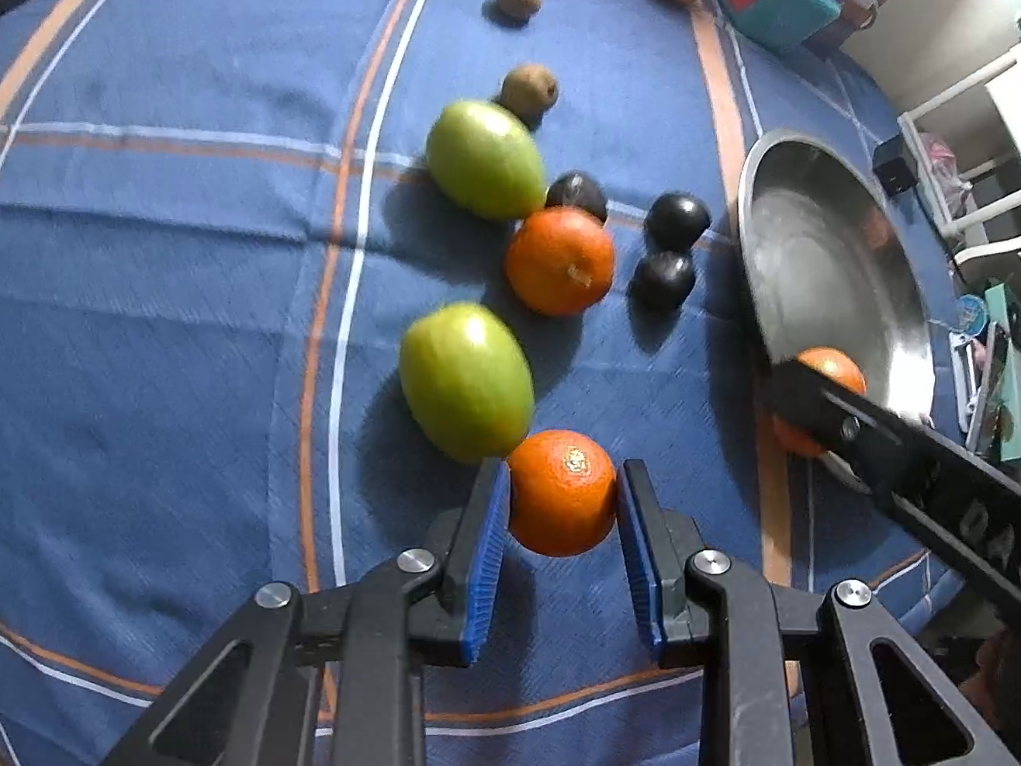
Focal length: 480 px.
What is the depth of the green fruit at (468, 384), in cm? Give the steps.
True size: about 3.8 cm
Opposite edges: (410, 410), (525, 359)
Size in pixels = sqrt((525 - 410)^2 + (410 - 359)^2) = 126 px
Depth = focal length * true size / size in pixels = 480 * 3.8 / 126 = 14.5 cm
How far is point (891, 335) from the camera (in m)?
0.308
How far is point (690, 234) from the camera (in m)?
0.212
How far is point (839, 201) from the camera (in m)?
0.300
